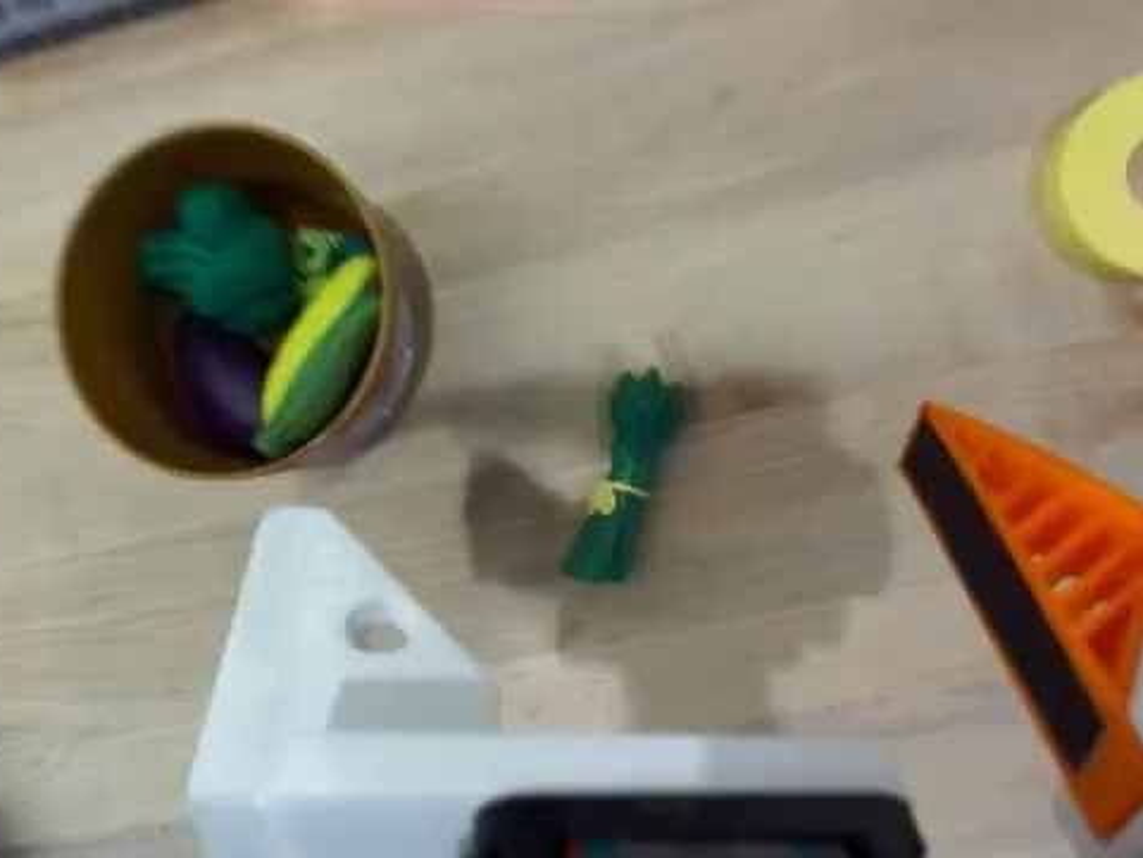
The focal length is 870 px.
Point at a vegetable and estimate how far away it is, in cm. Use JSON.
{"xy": [622, 480], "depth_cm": 39.6}
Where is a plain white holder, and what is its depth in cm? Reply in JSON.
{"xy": [320, 694], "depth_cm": 11.9}
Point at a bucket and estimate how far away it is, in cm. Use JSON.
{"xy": [241, 296], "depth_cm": 37.6}
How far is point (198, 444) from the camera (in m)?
0.39
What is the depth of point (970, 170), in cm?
41.5
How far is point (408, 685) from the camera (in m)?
0.12
